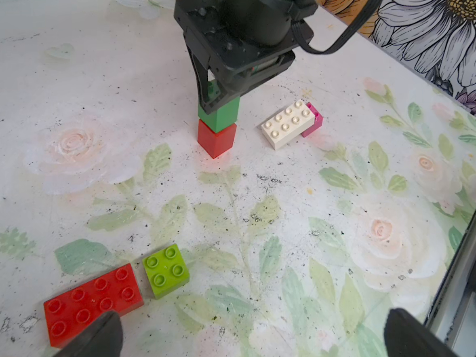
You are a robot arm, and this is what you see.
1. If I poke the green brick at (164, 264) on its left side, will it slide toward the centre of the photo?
Yes.
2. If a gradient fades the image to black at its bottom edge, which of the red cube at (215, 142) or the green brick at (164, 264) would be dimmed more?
The green brick.
